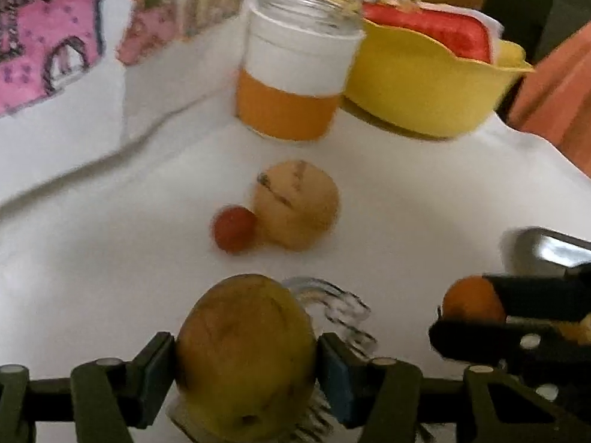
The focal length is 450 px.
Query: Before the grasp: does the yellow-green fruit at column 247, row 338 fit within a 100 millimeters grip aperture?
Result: yes
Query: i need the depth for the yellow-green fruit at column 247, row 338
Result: about 0.131 meters
